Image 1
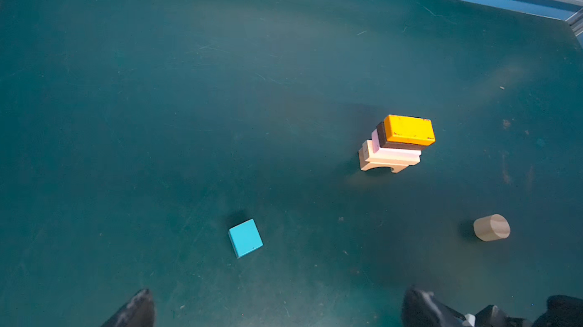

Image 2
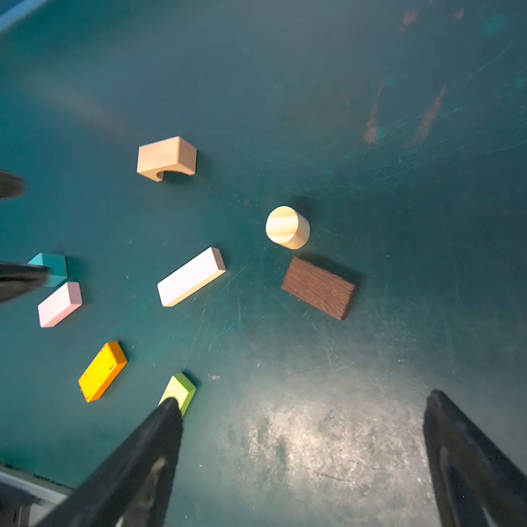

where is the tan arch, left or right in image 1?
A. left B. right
B
